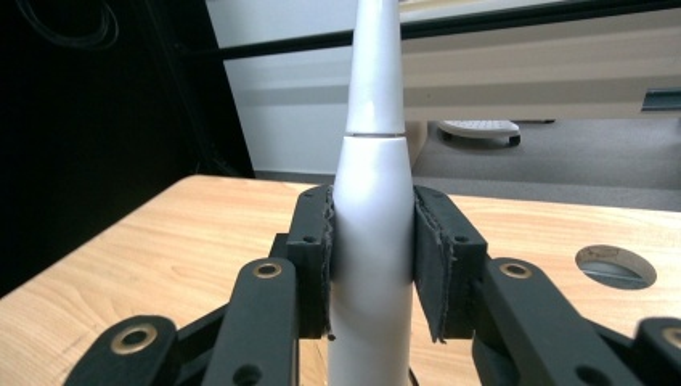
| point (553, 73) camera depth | 41.6 inches |
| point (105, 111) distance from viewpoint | 47.8 inches |
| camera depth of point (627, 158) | 54.6 inches |
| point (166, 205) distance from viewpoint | 19.2 inches |
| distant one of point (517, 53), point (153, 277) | point (517, 53) |
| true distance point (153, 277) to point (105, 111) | 44.4 inches |
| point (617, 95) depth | 40.2 inches |
